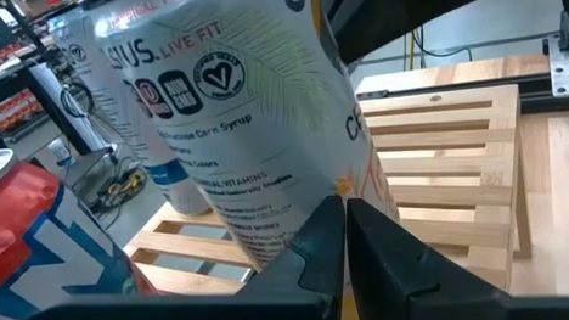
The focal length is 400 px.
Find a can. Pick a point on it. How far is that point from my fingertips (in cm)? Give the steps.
Where the fingertips would meet: at (345, 213), depth ≈ 11.0 cm
Can: at (71, 29), depth ≈ 21.5 cm
Ahead = object depth - fingertip depth = 21.5 - 11.0 = 10.5 cm
Right of the fingertips ≈ -14.1 cm
Down from the fingertips ≈ -8.2 cm
Total distance = sqrt(ahead^2 + right^2 + down^2) = sqrt(10.5^2 + (-14.1)^2 + (-8.2)^2) = 19.4 cm
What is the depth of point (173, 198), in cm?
27.8
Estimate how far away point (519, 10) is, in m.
2.785
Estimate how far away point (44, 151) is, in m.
3.278
